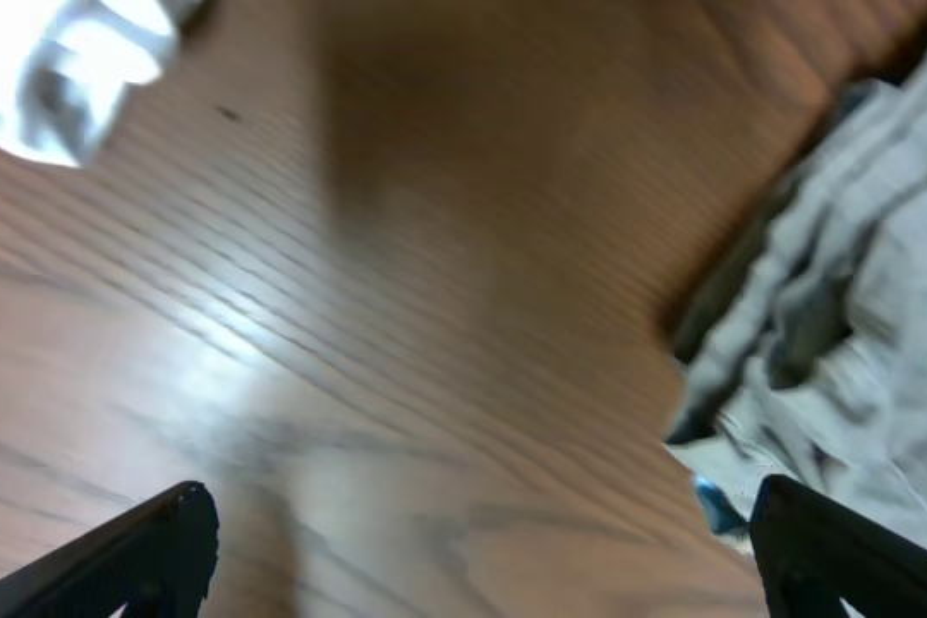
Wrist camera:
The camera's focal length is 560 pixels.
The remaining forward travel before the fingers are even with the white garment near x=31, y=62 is 7.1 centimetres.
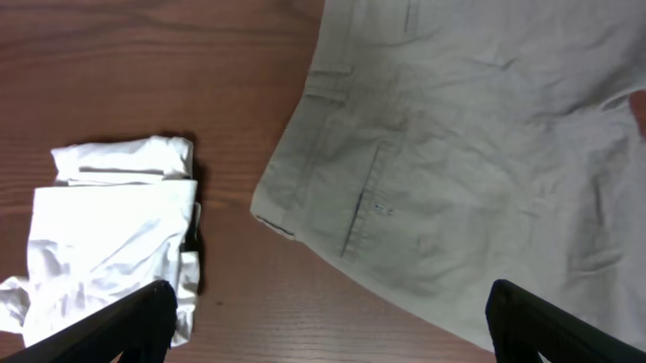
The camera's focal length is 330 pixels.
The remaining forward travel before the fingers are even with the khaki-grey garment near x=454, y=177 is 26.0 centimetres.
